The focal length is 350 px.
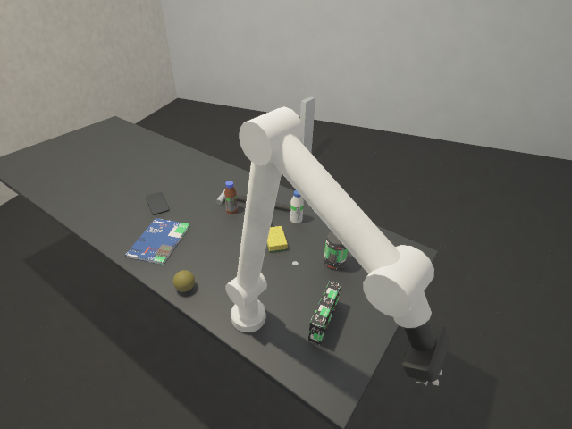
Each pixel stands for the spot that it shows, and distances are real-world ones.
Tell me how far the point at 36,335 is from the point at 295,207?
5.651ft

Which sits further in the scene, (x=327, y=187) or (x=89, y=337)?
(x=89, y=337)

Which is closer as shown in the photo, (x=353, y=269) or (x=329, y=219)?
(x=329, y=219)

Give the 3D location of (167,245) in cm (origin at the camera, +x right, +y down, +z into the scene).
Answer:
(-42.6, 11.1, 125.6)

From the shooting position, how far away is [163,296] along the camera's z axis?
3.597 feet

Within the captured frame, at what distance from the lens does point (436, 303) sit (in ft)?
7.20

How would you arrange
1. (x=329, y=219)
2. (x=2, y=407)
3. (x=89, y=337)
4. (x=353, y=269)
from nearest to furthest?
(x=329, y=219) → (x=353, y=269) → (x=2, y=407) → (x=89, y=337)

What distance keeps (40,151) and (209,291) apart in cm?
134.8

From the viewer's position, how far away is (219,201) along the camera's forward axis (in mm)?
1460

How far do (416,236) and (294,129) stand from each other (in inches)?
92.16

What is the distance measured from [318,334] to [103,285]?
1.82 metres

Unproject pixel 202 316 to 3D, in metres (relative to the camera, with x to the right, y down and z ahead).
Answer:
(-0.249, 0.305, 1.041)

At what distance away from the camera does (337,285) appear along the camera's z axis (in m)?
1.03

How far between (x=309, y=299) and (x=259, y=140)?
669 mm

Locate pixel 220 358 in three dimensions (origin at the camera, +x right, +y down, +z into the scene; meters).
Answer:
(-0.354, 0.777, 1.880)

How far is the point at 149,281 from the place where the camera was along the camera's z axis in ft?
3.75

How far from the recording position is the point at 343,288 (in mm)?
1136

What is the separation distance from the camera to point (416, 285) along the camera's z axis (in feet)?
1.65

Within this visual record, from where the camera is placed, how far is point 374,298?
53.4 centimetres

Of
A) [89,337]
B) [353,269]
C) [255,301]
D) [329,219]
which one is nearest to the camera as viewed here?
[329,219]

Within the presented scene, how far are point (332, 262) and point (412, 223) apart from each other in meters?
1.84

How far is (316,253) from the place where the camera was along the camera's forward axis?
1.26 meters

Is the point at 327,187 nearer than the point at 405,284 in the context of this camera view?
No
